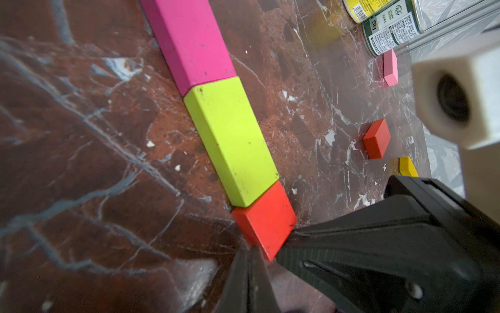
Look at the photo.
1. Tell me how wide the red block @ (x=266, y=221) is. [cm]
3.2 cm.
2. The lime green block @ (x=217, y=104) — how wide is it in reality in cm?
3.1 cm.
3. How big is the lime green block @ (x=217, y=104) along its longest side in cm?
5.9 cm.
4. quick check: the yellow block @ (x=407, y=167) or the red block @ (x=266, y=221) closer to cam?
The red block.
